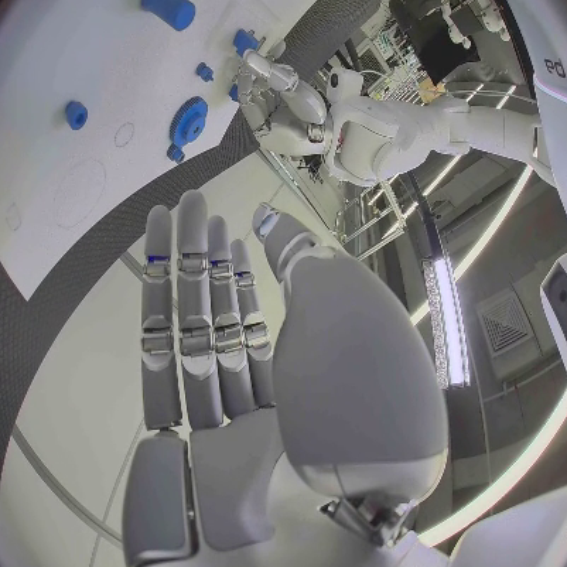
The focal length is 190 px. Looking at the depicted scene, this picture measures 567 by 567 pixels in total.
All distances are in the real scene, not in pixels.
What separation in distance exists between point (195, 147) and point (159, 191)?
0.09 metres

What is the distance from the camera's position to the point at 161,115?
0.17 metres

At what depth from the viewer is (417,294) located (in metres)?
2.37

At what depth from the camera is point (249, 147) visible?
2.125 ft

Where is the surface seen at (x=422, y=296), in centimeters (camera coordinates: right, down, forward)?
(196.3, 12.7, 229.0)

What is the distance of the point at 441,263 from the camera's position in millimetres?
563

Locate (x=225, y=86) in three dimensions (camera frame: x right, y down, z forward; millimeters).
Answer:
(-91, -247, 234)

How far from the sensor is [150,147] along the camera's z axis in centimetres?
19.0

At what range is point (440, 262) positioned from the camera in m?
0.57

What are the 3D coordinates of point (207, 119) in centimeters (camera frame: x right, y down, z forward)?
(-12.9, -22.2, 26.6)

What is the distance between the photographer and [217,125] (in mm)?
311

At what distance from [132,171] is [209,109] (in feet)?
0.48

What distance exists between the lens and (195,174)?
15.96 inches

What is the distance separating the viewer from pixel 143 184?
0.758 ft
